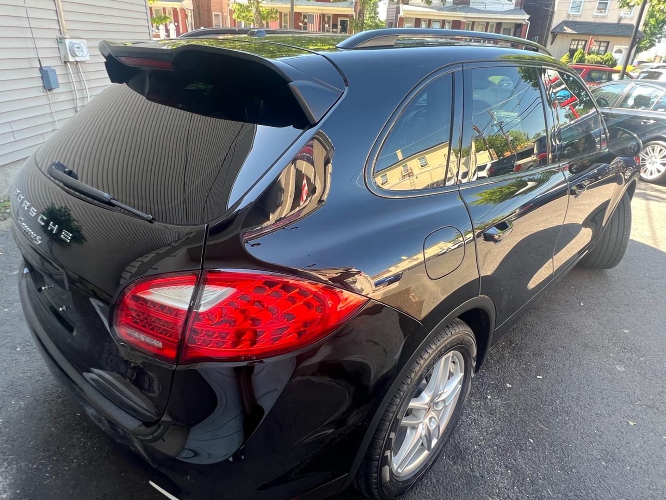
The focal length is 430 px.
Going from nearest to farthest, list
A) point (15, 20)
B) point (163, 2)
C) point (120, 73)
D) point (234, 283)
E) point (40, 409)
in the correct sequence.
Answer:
1. point (234, 283)
2. point (120, 73)
3. point (40, 409)
4. point (15, 20)
5. point (163, 2)

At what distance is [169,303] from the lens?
1.21m

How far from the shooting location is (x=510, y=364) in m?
2.85

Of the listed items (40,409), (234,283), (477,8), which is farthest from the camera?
(477,8)

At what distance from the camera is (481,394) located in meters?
2.57

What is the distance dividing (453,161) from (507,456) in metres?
1.48

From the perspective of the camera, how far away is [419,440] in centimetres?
190

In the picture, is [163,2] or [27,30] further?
[163,2]

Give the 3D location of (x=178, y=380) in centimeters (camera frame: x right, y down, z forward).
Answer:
(-44, 37, 124)

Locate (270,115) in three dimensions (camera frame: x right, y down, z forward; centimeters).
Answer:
(-20, -44, 142)

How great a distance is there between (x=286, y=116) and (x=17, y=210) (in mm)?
1237

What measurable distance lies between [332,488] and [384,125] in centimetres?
128

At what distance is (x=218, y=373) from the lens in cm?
120

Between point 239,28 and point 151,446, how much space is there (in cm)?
218

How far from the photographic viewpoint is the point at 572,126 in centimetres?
280

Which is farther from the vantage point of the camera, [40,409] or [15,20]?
[15,20]

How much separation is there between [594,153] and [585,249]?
0.77 m

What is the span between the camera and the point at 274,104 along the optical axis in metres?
1.42

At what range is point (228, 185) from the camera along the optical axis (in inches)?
51.8

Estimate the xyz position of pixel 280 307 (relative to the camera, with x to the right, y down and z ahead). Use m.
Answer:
(-0.15, 0.16, 1.23)

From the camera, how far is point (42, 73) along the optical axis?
6363 mm

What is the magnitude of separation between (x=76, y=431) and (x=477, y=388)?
2161 millimetres
